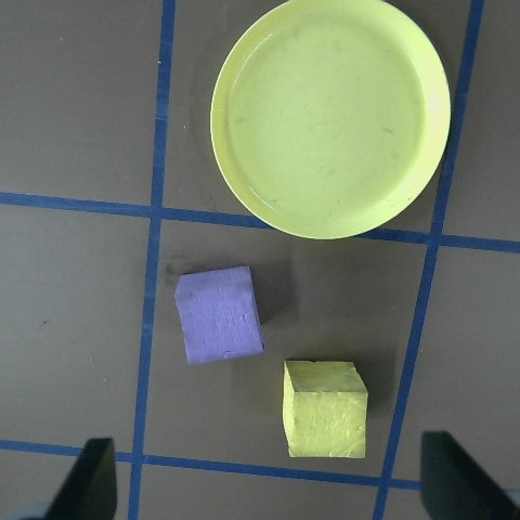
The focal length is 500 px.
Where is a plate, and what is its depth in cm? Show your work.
Pixel: (330, 111)
Endpoints: (210, 119), (449, 119)
Span in pixels = 449 - 210 = 239 px
Actual span ≈ 18.7 cm
Depth = focal length × actual span / span in pixels = 500 × 18.7 / 239 = 39.1 cm
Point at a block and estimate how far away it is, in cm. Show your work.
Pixel: (326, 394)
Endpoints: (324, 456), (326, 361)
Span in pixels = √((326 - 324)² + (456 - 361)²) = 95 px
Actual span ≈ 7.9 cm
Depth = focal length × actual span / span in pixels = 500 × 7.9 / 95 = 41.6 cm
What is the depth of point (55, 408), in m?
0.475
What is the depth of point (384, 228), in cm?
42.9
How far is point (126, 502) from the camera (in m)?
0.497
